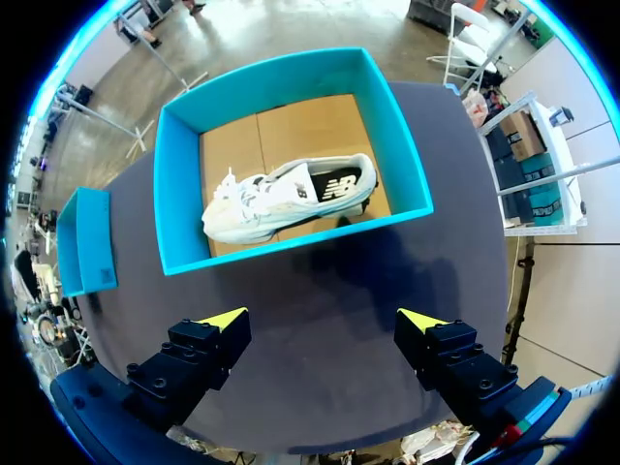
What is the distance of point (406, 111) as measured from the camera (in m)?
0.364

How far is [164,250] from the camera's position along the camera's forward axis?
225 mm

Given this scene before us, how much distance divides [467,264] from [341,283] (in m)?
0.283

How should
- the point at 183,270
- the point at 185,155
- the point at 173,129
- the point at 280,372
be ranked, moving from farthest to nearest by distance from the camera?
the point at 280,372, the point at 185,155, the point at 173,129, the point at 183,270

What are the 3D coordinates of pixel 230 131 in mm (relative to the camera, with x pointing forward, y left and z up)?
(357, 198, 227)

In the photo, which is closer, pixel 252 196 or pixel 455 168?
pixel 252 196

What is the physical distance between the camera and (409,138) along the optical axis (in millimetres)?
225

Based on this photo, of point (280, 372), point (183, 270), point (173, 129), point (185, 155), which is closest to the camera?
point (183, 270)

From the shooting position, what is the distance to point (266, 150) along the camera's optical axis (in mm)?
358

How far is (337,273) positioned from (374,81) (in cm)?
33.6

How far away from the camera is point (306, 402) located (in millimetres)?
361

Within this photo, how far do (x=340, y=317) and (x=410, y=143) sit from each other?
31.2 centimetres

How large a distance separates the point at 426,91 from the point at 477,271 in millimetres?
454

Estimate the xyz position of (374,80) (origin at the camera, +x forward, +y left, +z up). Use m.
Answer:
(0.242, -0.079, 0.246)

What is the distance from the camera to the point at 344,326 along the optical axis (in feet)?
1.188

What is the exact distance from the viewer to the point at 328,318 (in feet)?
1.188

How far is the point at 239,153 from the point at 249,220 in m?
0.176

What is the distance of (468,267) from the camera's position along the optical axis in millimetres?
363

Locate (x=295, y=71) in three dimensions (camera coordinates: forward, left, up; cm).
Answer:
(26.4, 4.8, 29.0)

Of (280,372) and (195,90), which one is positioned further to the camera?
(280,372)

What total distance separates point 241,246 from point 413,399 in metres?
0.547

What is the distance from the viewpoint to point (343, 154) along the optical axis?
35.9 cm

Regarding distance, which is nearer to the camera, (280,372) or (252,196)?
(252,196)
